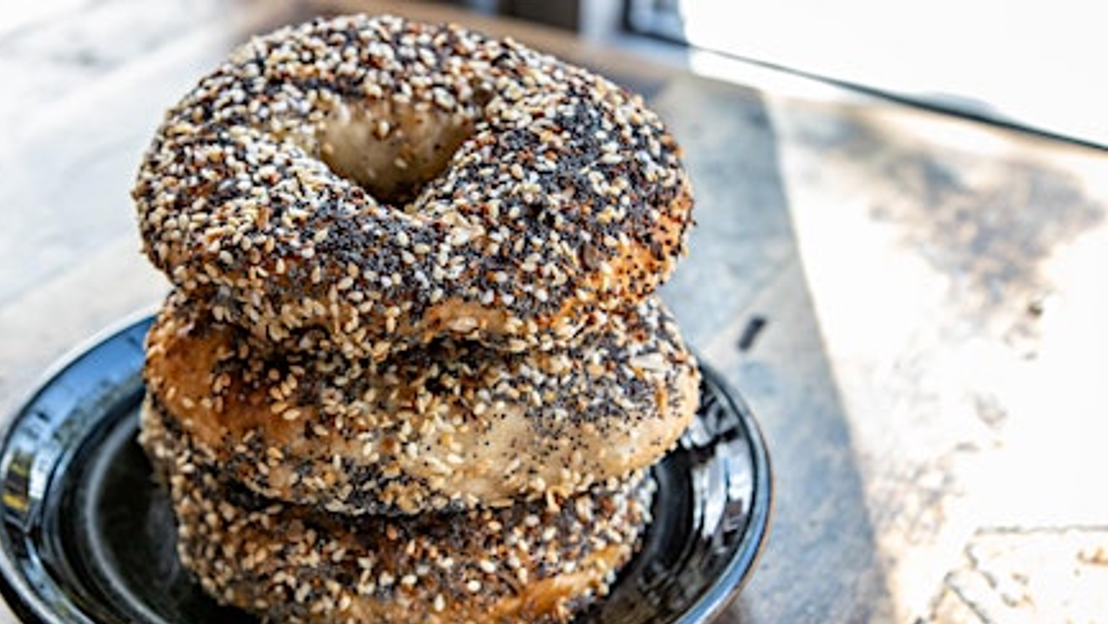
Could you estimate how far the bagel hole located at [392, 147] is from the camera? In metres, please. Close to 0.486 metres.
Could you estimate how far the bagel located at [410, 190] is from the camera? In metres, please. Close to 0.492 metres.
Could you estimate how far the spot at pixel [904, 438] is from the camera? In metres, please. Close to 0.563 metres.
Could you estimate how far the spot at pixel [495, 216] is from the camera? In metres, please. Close to 0.446 metres.
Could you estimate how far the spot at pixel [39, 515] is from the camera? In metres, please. Close to 0.497 metres.
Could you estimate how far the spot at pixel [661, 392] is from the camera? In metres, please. Close to 0.474 metres.
